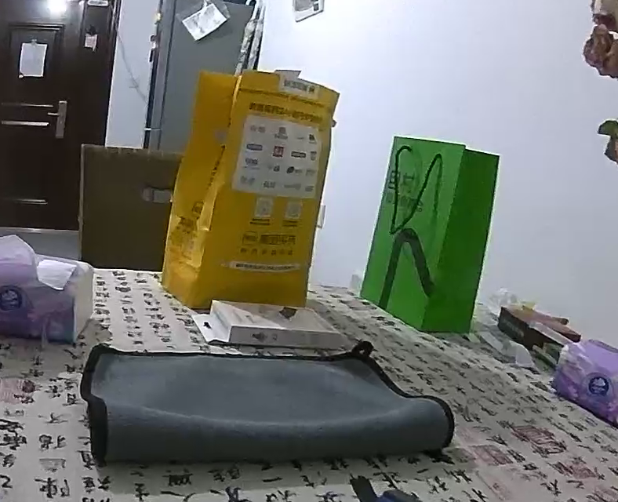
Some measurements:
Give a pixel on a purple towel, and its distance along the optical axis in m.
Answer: This photo doesn't show any purple towel.
How far does the camera sit from the purple tissue box seen at (19, 304)? Use m. Roughly is fine.
Answer: The camera is separated from the purple tissue box seen at (19, 304) by 0.5 m.
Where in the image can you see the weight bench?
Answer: There isn't a weight bench in this view.
Does the yellow bag fall at a range of less than 0.3 m from the camera? Reply YES or NO.
Answer: NO
At which pixel can you see a green bag, and how far away, in m?
Answer: (431, 238), 0.8 m
Does the gap between the lens and the surface at (565, 227) exceed 0.5 m? Reply YES or NO.
Answer: YES
Is there a flat white box in this image? Reply YES or NO.
Answer: YES
